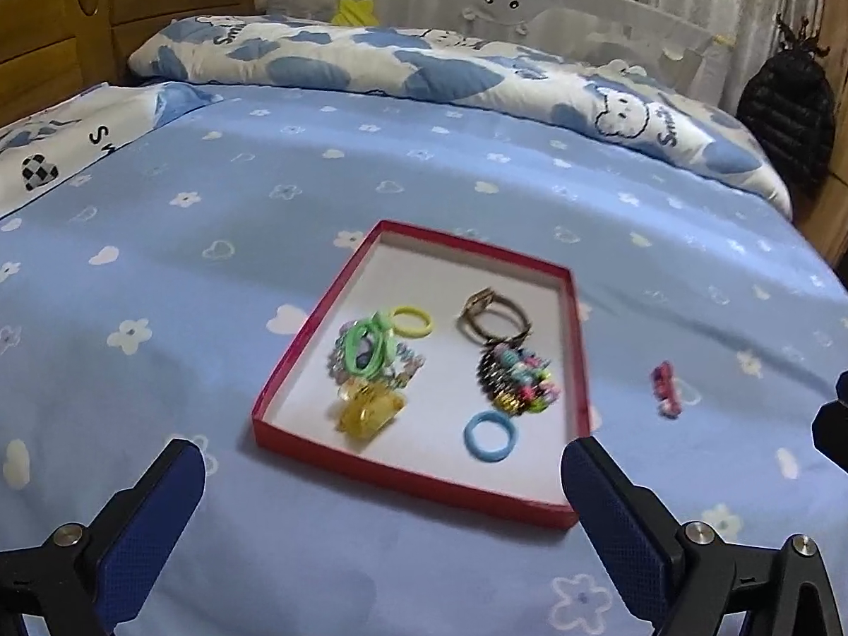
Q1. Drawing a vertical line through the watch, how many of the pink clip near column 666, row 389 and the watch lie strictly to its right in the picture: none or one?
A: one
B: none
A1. A: one

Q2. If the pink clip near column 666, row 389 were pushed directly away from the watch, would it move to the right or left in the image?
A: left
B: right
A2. B: right

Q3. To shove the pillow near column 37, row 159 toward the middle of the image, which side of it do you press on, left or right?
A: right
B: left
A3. B: left

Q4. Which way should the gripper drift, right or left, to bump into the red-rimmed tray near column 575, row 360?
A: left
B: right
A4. B: right

